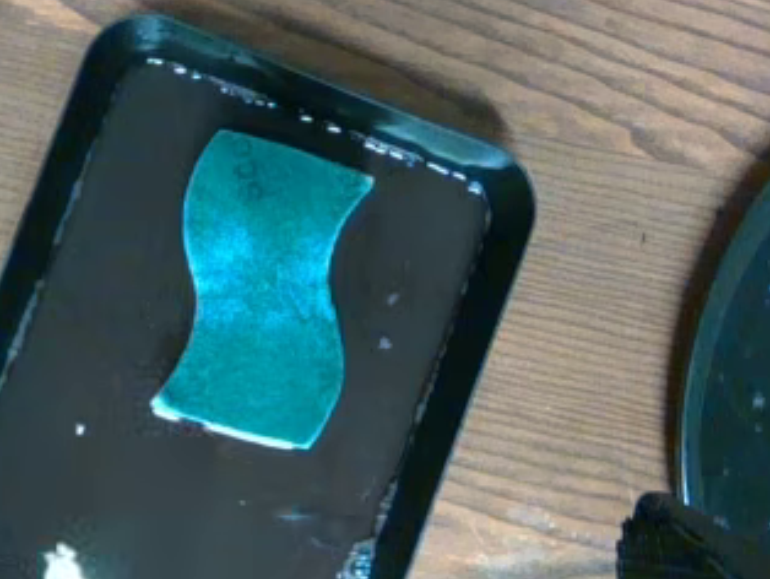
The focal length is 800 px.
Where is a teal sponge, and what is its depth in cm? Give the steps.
Location: (261, 290)
Edges: (240, 438), (285, 145)
Size in pixels = √((285 - 240)² + (438 - 145)²) = 296 px
Physical size ≈ 11.6 cm
Depth = focal length × physical size / size in pixels = 800 × 11.6 / 296 = 31.4 cm
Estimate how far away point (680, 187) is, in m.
0.36
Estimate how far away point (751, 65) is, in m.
0.37
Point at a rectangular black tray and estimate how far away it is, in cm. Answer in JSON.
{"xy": [72, 374], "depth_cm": 33.0}
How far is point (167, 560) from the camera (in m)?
0.33
